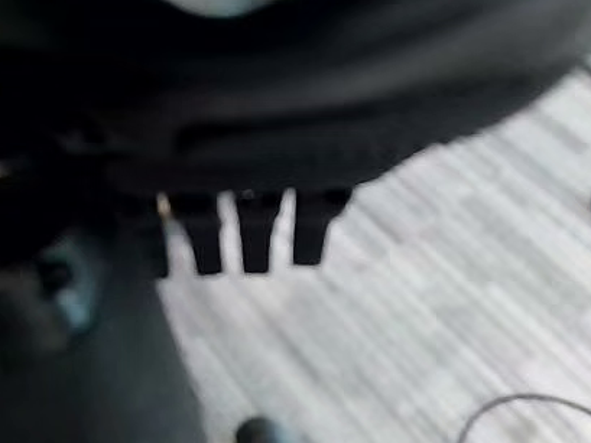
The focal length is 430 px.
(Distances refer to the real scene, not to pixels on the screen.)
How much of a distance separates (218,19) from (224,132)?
0.045ft

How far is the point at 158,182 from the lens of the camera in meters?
0.063

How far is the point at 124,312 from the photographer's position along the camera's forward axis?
62mm

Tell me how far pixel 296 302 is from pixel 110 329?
536 millimetres

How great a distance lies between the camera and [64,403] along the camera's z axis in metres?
0.056

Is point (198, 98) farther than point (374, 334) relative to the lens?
No

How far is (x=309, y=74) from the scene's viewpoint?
0.049 meters

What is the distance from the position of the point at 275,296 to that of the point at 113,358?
537mm

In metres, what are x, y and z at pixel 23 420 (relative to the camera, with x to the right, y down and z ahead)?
(-0.039, 0.028, 0.055)

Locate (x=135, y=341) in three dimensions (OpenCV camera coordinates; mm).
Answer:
(-25, 19, 64)

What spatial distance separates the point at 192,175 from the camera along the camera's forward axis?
62 mm

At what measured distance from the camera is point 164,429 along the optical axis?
0.230ft

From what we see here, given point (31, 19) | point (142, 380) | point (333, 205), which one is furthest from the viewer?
point (333, 205)

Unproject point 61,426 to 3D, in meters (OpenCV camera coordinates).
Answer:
(-0.034, 0.030, 0.057)

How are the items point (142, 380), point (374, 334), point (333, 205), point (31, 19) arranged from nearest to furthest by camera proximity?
1. point (31, 19)
2. point (142, 380)
3. point (333, 205)
4. point (374, 334)

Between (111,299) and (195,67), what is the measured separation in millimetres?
34

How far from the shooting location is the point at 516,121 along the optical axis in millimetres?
695

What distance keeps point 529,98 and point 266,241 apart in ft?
0.256

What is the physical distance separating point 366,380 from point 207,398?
20.7cm

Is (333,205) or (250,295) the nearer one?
(333,205)

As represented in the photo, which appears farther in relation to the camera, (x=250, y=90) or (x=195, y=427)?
(x=195, y=427)

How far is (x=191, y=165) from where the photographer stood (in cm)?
6.1

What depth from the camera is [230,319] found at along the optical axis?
57.8 cm
